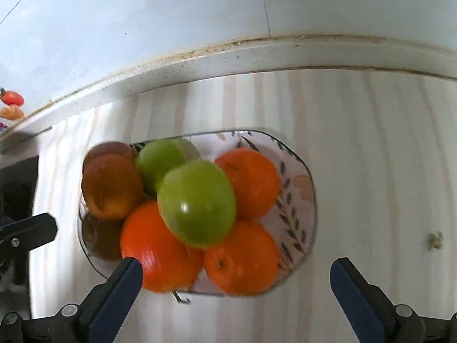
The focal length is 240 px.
Toward the smaller orange at <242, 266>, the green apple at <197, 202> must move in the image in this vertical direction: down.
The position of the big orange at <171, 266>, relative to the green apple at <197, 202> in the camera's left/right, up/down and forward/back directions, is 3 cm to the left, 5 cm down and 3 cm forward.
The side of the image the big orange at <171, 266> must move toward to reach the smaller orange at <242, 266> is the right.
